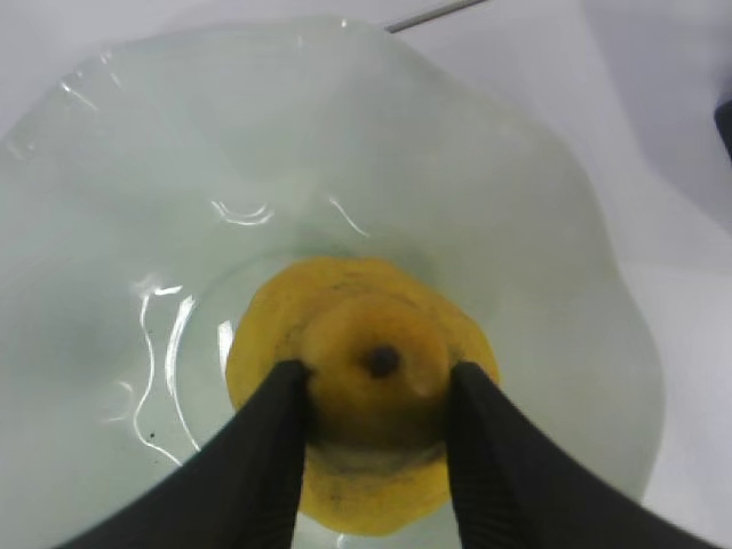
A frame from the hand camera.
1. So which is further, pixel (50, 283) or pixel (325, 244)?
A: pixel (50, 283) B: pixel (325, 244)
B
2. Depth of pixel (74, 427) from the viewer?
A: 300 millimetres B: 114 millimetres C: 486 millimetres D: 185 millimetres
D
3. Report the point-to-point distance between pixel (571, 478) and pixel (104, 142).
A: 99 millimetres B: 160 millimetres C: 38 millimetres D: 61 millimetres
B
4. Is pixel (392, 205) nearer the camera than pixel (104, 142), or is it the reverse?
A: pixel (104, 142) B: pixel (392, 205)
A
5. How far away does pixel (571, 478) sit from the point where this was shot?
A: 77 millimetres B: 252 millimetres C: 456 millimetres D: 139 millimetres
A
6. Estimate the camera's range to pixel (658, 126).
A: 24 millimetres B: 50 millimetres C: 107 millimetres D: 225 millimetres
D
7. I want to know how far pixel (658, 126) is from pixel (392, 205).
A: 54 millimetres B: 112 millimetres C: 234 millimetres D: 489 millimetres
B
